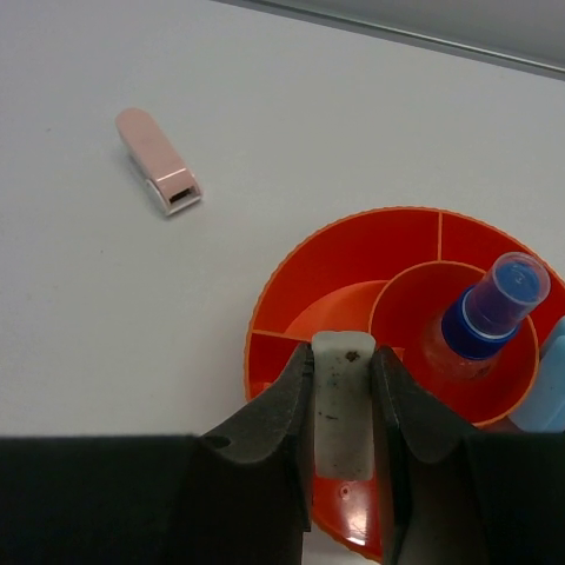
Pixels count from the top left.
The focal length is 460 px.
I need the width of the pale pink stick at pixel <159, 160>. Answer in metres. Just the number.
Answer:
0.025
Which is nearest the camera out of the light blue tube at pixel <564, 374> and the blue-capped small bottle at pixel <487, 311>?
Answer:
blue-capped small bottle
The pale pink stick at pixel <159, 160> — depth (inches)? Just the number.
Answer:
11.2
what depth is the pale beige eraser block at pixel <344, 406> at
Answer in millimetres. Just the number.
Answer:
143
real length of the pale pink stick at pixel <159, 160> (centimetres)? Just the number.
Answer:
7.1
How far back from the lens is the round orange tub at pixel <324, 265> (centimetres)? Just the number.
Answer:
22.7
